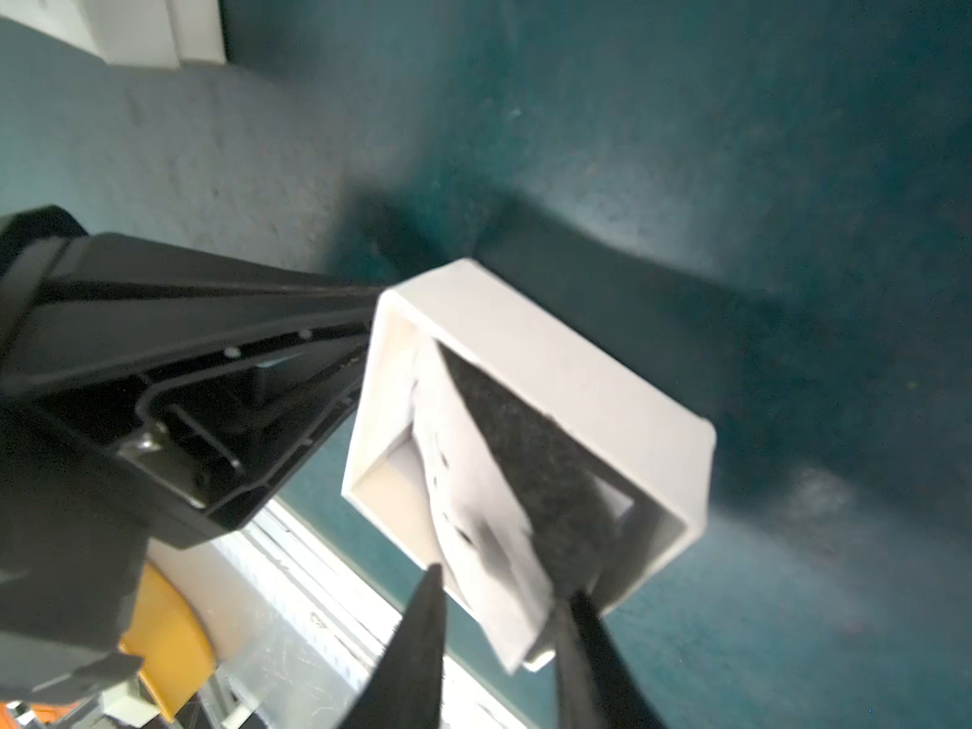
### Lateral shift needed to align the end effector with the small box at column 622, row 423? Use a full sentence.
In the left-right direction, the small box at column 622, row 423 is displaced from the claw by 2.6cm right.

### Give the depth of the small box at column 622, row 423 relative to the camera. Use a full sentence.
From the viewpoint of this photo, the small box at column 622, row 423 is 8.1cm away.

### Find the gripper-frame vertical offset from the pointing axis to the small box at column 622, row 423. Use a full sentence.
The TCP, moving up or down in the tool frame to center on the small box at column 622, row 423, needs to go 4.0cm up.

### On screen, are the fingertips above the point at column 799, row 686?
Yes.

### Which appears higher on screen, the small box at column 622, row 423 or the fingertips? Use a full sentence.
The small box at column 622, row 423 is higher in the frame.

